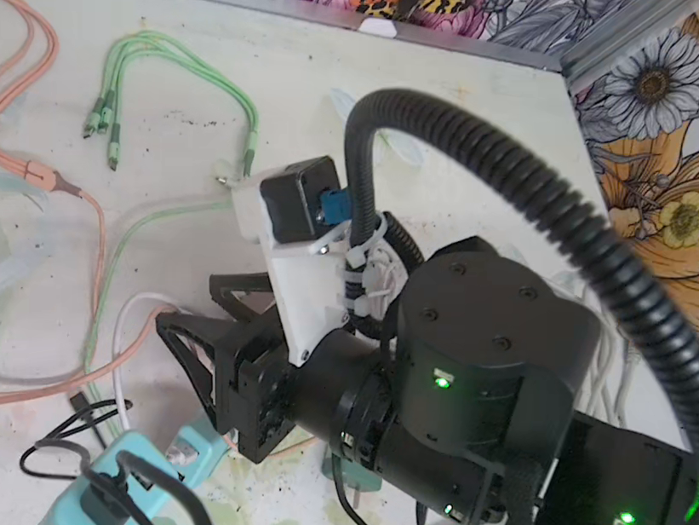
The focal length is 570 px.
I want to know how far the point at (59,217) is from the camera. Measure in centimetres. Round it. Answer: 39 cm
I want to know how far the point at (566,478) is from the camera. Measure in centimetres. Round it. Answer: 27 cm
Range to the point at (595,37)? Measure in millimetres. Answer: 876 mm
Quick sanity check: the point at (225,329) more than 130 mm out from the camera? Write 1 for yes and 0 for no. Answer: 1
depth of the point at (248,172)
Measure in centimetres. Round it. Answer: 49 cm
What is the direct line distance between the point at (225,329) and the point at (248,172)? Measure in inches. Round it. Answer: 9 in
